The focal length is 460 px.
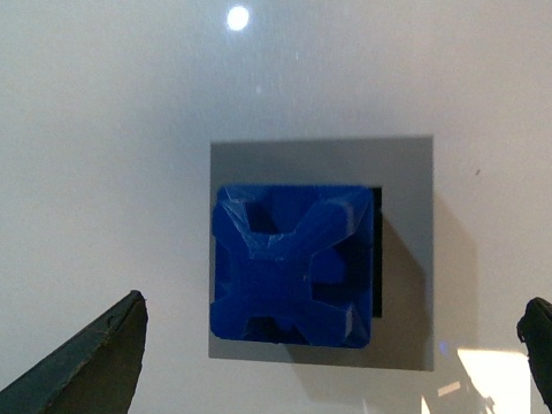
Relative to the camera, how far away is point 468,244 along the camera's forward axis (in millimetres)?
247

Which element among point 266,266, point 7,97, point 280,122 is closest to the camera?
point 266,266

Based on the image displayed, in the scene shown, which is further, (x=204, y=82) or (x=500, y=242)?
(x=204, y=82)

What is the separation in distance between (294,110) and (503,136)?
0.122 meters

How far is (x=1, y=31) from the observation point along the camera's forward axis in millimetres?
345

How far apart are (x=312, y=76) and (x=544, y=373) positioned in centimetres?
22.6

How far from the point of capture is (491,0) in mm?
260

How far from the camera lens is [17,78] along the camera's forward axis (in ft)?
1.107

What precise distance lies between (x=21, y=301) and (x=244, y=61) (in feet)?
0.728

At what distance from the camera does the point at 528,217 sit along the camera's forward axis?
24.4 cm

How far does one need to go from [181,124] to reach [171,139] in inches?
0.45

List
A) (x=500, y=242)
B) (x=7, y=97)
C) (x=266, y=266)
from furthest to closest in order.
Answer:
(x=7, y=97)
(x=500, y=242)
(x=266, y=266)

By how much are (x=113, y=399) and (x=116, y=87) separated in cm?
27.0

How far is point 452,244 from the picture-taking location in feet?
0.813

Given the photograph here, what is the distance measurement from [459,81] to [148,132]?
197mm

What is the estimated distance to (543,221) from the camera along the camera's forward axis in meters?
0.243

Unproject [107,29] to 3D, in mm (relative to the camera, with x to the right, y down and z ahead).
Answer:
(-117, -123, 322)

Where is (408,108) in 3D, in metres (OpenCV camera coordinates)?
(0.078, -0.058, 0.265)

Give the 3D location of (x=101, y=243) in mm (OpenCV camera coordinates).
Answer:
(-115, 24, 308)

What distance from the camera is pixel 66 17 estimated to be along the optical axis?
332 mm

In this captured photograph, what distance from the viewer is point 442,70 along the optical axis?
10.36 inches

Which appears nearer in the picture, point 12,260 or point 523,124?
point 523,124
